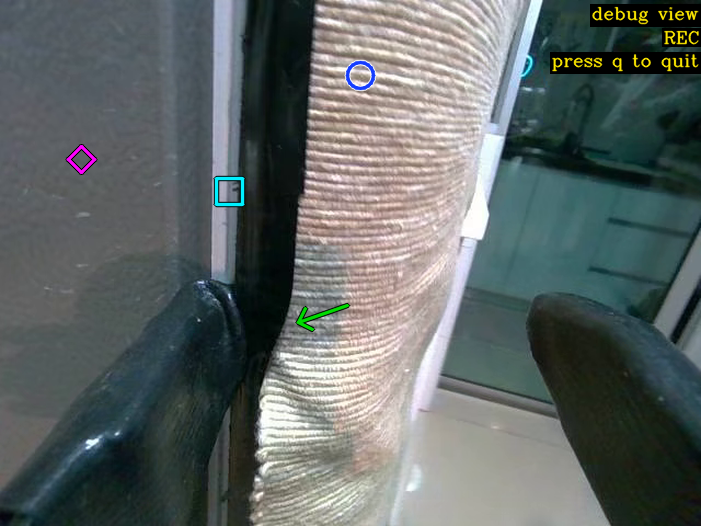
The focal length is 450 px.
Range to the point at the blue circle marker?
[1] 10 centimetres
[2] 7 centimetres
2
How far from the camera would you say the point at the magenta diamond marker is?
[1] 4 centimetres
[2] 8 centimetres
2
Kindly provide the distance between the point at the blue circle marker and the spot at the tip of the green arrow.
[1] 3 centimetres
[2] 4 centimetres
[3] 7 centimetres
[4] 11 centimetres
2
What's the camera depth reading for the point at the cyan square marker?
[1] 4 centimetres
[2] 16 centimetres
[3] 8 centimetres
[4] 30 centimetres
3
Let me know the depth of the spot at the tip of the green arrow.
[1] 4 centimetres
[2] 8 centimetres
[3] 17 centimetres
2
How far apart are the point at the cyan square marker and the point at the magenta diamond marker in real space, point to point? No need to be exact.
3 centimetres
